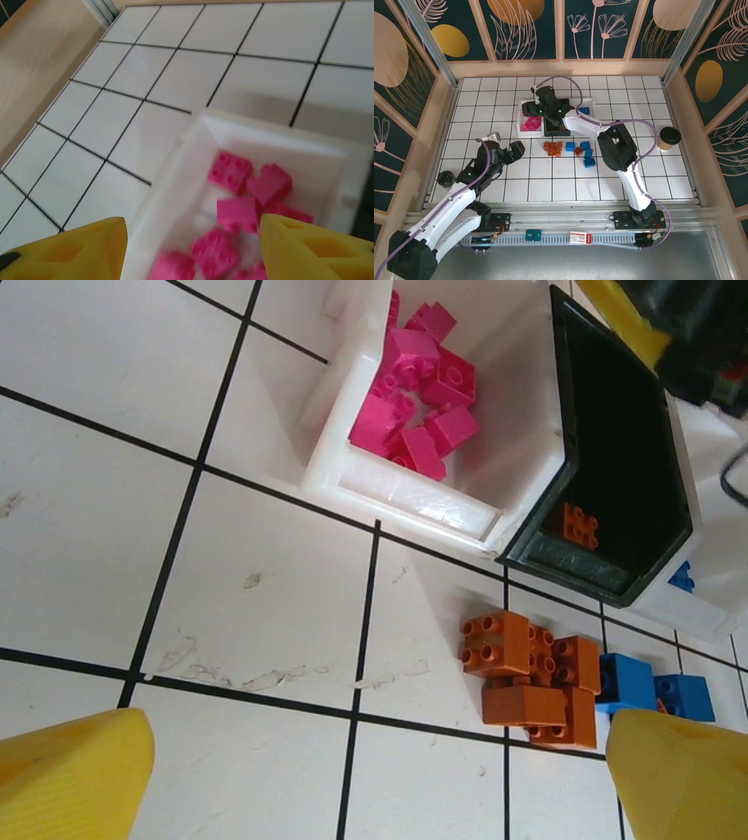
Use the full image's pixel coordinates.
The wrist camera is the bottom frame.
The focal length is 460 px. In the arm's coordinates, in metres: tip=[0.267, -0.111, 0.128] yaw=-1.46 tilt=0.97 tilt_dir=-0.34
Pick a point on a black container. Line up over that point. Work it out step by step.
Black container: pixel (608, 455)
Spot straight below the gripper: (220, 737)
Offset right in the image ≈ 0.256 m
Offset up in the image ≈ 0.204 m
Image right, in the arm's axes = (cos(yaw), sin(yaw)) = (cos(-1.46), sin(-1.46)) = (0.111, -0.994)
Image up, in the arm's axes = (-sin(yaw), cos(yaw)) = (0.994, 0.111)
Move = offset right × image right + offset up × image up = 0.256 × (0.111, -0.994) + 0.204 × (0.994, 0.111) = (0.231, -0.232) m
Goal = tip + move = (0.267, -0.111) + (0.231, -0.232) = (0.498, -0.343) m
Length of the move = √(0.231² + (-0.232)²) = 0.327 m
Lined up before moving (within 0.02 m)? 0.327 ≥ 0.02, so no
